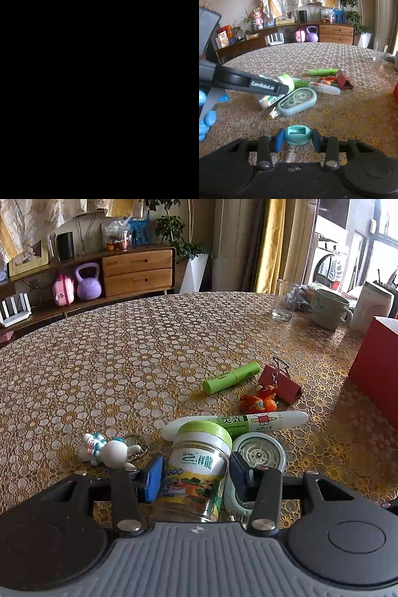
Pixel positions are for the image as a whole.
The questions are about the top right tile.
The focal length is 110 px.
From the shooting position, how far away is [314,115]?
0.200 metres

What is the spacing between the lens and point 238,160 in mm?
53

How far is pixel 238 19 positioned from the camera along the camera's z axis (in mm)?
1524

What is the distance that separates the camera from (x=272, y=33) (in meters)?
1.567

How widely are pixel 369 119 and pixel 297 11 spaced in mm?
1886

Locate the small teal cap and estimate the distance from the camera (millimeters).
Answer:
[297, 136], 126 millimeters

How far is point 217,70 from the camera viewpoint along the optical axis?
8.9 centimetres

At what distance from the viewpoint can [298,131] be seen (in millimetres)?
132

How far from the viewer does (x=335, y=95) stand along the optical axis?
23.3 cm

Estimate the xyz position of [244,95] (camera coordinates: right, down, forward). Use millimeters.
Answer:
(-135, -12, 265)

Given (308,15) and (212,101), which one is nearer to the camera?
(212,101)

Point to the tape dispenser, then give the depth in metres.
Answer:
(297, 102), 0.210 metres

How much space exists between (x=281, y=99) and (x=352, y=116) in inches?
5.65

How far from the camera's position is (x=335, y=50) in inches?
17.16

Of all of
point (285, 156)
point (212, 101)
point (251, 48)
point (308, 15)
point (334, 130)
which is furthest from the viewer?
point (251, 48)

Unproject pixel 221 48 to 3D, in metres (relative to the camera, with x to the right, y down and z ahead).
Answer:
(-1.481, -1.001, 1.658)

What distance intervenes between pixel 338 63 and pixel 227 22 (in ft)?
7.992

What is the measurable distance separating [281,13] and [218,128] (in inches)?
74.14

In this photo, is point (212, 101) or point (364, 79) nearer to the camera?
point (212, 101)
